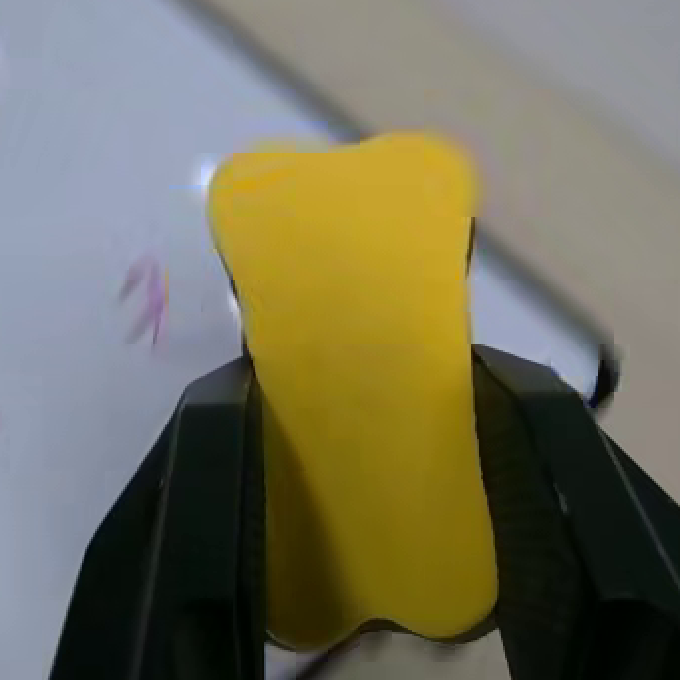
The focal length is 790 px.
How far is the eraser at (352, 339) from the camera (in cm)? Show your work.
Actual size ≈ 5.8 cm
Edge pixels: (339, 148), (373, 628)
Size in the image = √((373 − 339)² + (628 − 148)²) = 481 px
Distance = focal length × actual size ÷ size in the image = 790 × 5.8 ÷ 481 = 9.5 cm
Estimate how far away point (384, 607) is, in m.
0.085
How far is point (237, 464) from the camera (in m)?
0.073
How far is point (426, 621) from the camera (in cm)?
8.4
